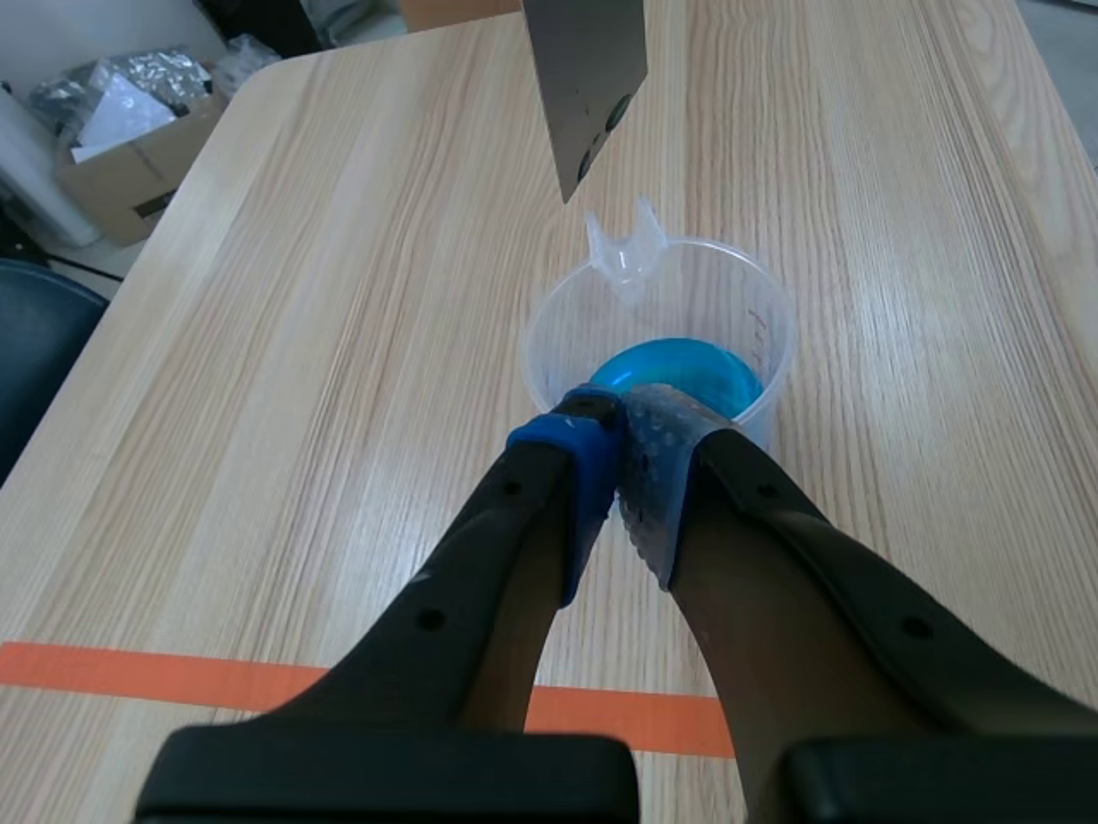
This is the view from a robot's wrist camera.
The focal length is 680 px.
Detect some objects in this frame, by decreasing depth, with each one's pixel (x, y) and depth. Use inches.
1. clear plastic bag: [246, 55], 83.8 in
2. cardboard box: [126, 189], 80.3 in
3. clear plastic bag: [67, 100], 79.9 in
4. dark blue chair: [47, 320], 18.1 in
5. clear plastic beaker: [647, 285], 10.8 in
6. orange tape strip: [681, 725], 9.5 in
7. metal plate: [591, 60], 5.0 in

